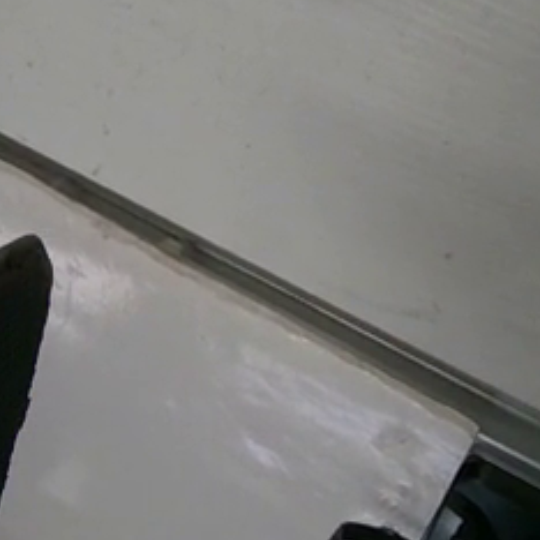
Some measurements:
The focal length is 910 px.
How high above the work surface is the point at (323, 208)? 0.0 in
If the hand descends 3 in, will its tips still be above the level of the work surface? yes
